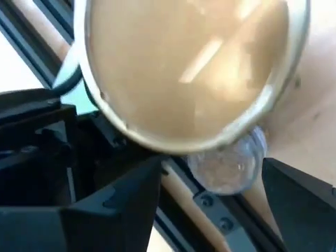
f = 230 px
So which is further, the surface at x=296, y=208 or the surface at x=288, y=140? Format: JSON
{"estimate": "surface at x=288, y=140"}
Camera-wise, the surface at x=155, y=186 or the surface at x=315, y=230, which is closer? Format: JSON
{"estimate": "surface at x=315, y=230"}
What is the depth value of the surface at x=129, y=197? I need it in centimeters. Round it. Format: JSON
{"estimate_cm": 7}
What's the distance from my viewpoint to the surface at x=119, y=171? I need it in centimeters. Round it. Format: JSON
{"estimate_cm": 13}
